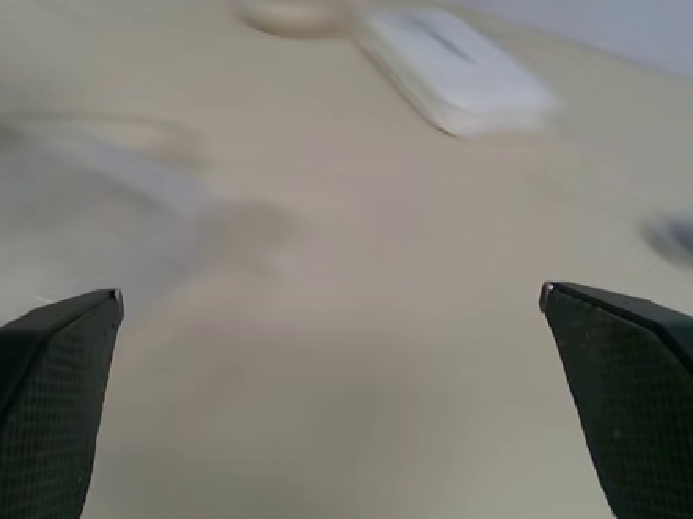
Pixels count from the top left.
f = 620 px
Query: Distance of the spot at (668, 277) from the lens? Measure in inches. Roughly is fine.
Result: 13
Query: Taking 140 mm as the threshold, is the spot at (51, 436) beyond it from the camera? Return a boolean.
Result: False
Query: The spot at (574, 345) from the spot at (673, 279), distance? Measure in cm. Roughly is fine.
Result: 25
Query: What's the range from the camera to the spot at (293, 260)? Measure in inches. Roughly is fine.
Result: 11
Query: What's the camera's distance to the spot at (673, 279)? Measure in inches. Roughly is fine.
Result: 13
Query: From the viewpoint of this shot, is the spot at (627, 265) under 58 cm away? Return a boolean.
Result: True
